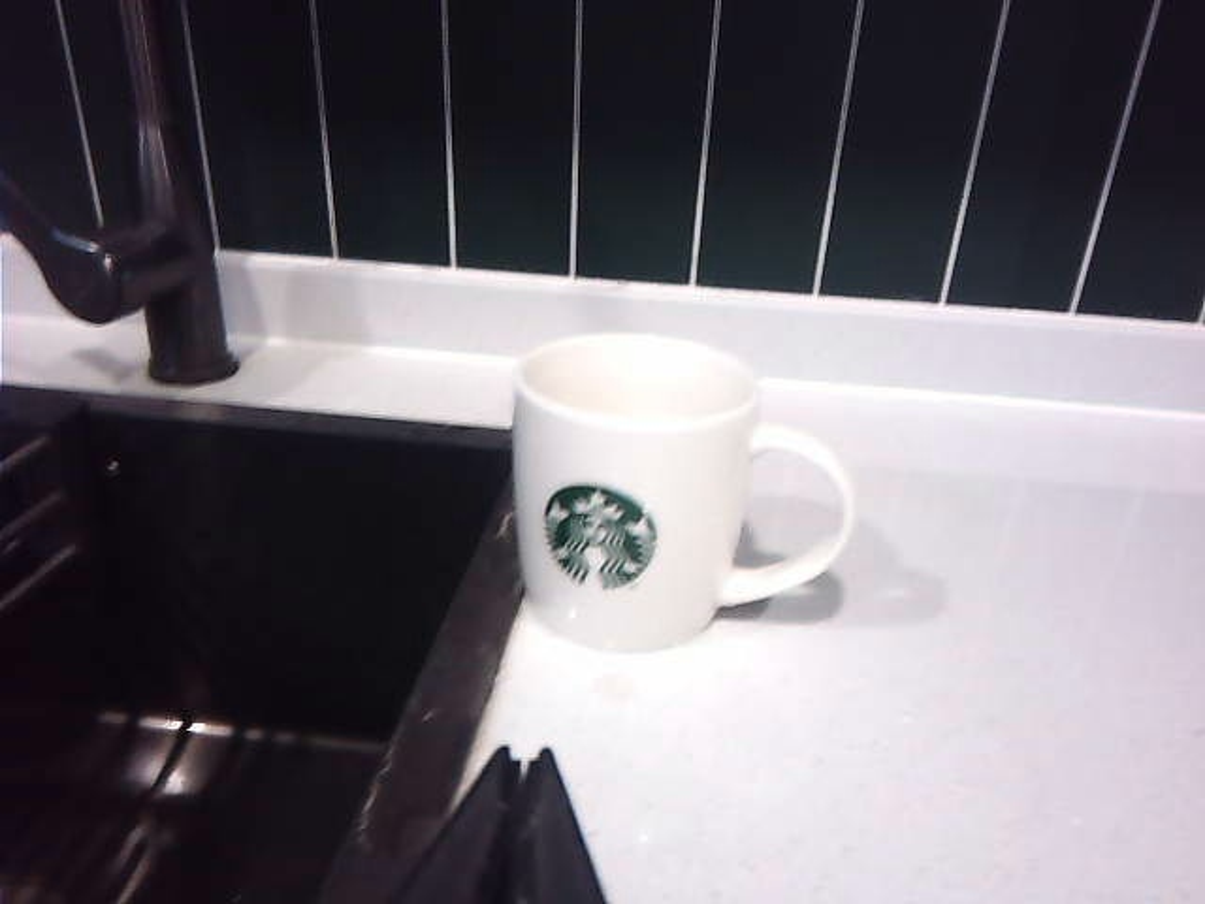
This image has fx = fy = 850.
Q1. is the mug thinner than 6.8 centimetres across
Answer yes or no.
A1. no

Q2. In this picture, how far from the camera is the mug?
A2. It's 27.1 centimetres away.

